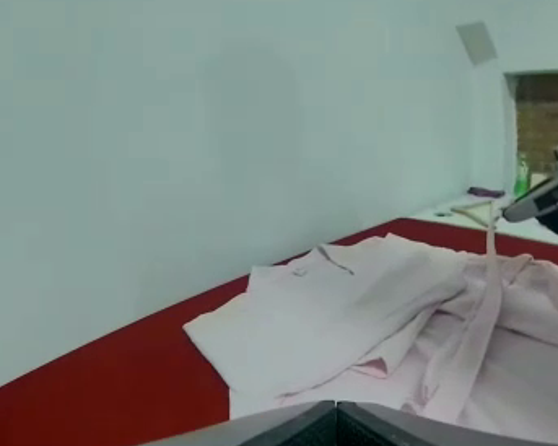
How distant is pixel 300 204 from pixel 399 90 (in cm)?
54.7

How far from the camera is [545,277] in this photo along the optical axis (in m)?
0.24

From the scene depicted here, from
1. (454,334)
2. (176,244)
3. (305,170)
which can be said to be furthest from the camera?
(305,170)

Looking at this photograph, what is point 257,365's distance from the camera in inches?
9.47

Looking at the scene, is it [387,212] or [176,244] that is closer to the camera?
[176,244]

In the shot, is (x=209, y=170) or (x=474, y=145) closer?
(x=209, y=170)

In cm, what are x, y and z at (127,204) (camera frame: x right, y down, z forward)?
(-27.4, -4.3, 43.7)

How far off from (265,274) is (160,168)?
0.28 metres

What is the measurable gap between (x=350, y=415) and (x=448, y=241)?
57.0 cm

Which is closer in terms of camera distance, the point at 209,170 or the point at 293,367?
the point at 293,367

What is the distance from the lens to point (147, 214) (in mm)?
454

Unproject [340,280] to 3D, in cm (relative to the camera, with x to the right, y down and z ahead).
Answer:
(10.7, 10.0, 41.2)

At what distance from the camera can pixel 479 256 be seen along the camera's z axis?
0.37 m

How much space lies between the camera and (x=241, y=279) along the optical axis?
52.8 cm

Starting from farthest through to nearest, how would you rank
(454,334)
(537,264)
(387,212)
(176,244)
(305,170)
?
(387,212) → (305,170) → (176,244) → (537,264) → (454,334)

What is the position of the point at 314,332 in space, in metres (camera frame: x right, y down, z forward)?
(0.041, 0.132, 0.275)

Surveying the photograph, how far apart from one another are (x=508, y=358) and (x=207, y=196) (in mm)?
544

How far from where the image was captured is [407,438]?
50 millimetres

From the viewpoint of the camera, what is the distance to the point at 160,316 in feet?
1.43

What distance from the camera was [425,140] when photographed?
83.8 centimetres

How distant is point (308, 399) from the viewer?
18.5 centimetres

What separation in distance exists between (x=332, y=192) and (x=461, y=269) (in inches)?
15.14

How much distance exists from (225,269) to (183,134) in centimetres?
28.1
